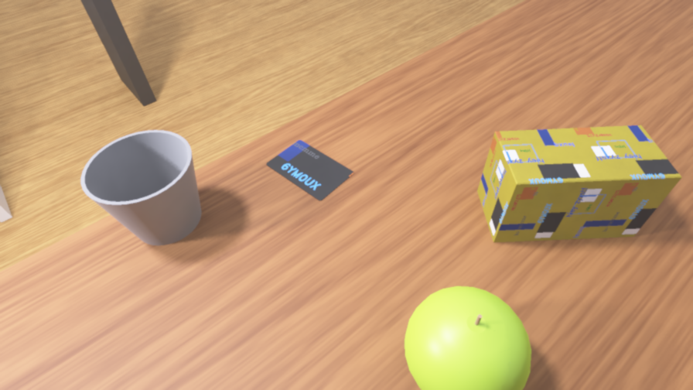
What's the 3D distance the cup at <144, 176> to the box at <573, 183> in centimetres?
38.7 centimeters.
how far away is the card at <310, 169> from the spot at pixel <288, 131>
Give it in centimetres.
7.5 centimeters.
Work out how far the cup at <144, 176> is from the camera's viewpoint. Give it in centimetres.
41.1 centimeters.
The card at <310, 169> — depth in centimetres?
45.5 centimeters.
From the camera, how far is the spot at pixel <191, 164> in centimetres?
36.4 centimeters.
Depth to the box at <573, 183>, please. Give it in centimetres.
32.5 centimeters.
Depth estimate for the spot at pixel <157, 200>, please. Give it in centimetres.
33.9 centimeters.
